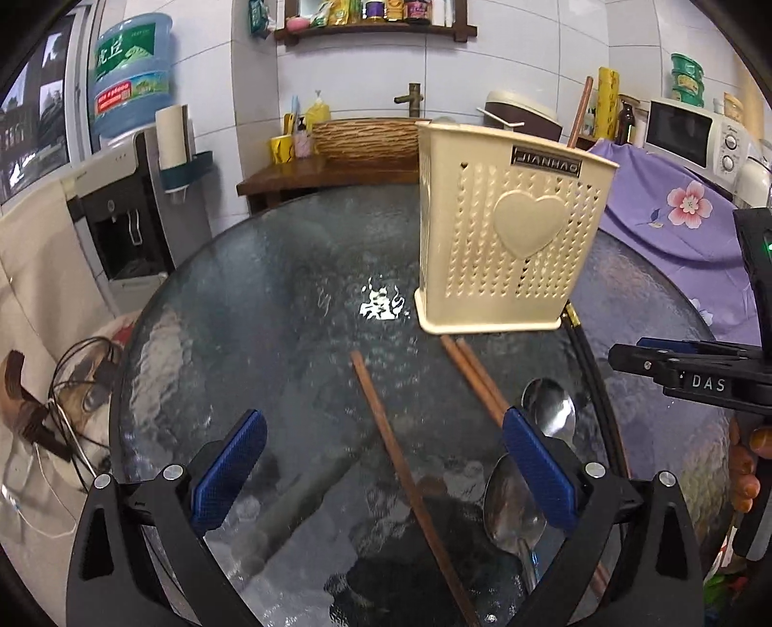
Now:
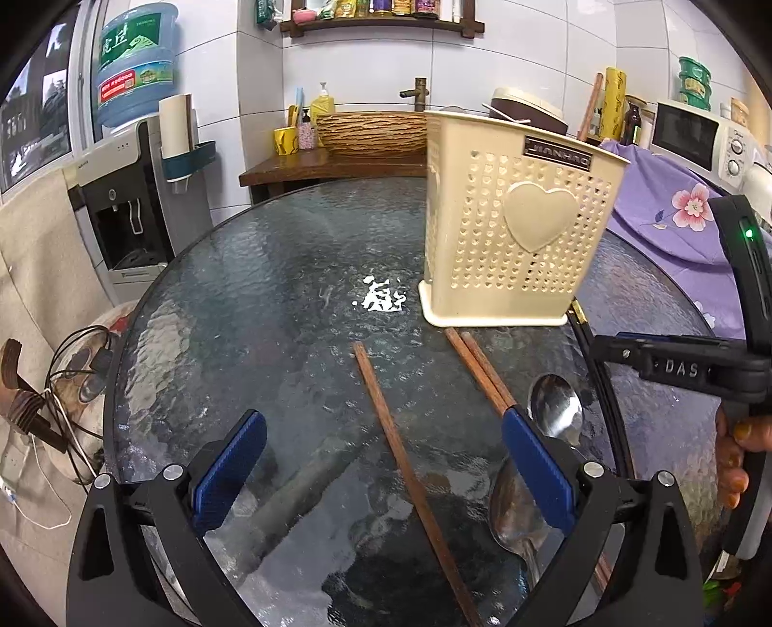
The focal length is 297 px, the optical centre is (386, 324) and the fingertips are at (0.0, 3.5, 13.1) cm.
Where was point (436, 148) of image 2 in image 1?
[427, 161]
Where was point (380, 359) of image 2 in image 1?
[377, 367]
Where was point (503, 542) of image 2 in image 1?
[498, 542]
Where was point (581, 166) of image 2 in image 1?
[571, 172]
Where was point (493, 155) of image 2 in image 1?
[482, 166]
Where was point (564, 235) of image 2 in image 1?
[555, 241]
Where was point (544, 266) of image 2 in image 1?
[537, 272]
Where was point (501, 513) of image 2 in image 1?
[494, 514]
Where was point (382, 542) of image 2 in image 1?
[382, 544]
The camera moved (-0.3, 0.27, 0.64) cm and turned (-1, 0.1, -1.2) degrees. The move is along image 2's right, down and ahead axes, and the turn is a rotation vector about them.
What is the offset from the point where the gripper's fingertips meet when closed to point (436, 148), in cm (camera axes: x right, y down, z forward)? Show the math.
Same point in image 1: (427, 161)
Lens distortion: too large to triangulate
Depth ≈ 15.7 cm
Right of the camera ≈ 3.1 cm
Down from the camera ≈ -10.8 cm
Offset = (right, down, depth) − fingertips = (3.1, -10.8, 15.7) − (0.0, 3.5, 13.1) = (3.1, -14.3, 2.6) cm
Is that point where the fingertips would close? no
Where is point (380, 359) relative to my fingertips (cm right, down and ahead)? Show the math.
Same point in image 1: (377, 367)
Lens distortion: small
Without the rotation = (377, 367) rotated by (1, -0.1, 1.2) degrees = (376, 362)
Parallax in x = 376 − 380 = -4 px, too small to triangulate
Depth ≈ 20.8 cm
Right of the camera = (x − centre x) × depth ÷ focal length = (380 − 386) × 20.8 ÷ 297 = -0.4 cm
Down from the camera = (y − centre y) × depth ÷ focal length = (359 − 324) × 20.8 ÷ 297 = 2.5 cm
Offset = (right, down, depth) − fingertips = (-0.4, 2.5, 20.8) − (0.0, 3.5, 13.1) = (-0.4, -1.0, 7.7) cm
Is that point where the fingertips would close? no
